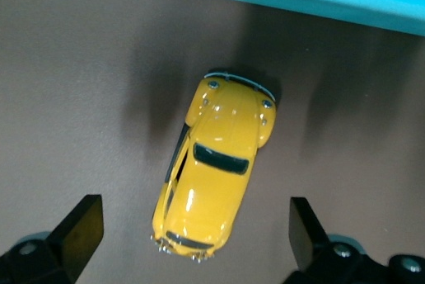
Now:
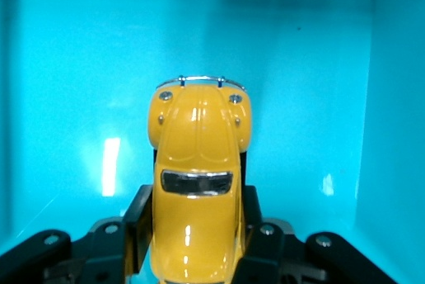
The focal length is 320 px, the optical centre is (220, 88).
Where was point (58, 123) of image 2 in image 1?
out of view
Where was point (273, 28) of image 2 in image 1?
out of view
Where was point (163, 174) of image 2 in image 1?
moved
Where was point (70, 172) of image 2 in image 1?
out of view
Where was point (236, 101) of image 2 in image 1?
moved
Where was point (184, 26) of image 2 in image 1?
out of view
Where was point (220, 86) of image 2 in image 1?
moved
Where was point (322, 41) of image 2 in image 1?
out of view
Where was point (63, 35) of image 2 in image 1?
out of view
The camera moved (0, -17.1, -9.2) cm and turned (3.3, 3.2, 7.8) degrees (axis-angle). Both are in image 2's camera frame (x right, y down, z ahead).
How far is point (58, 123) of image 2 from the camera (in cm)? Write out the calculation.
In image 1: out of view, so can't triangulate
Depth by eye ≈ 25.7 cm
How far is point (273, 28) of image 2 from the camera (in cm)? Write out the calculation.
In image 1: out of view, so can't triangulate
Depth by eye ≈ 27.0 cm
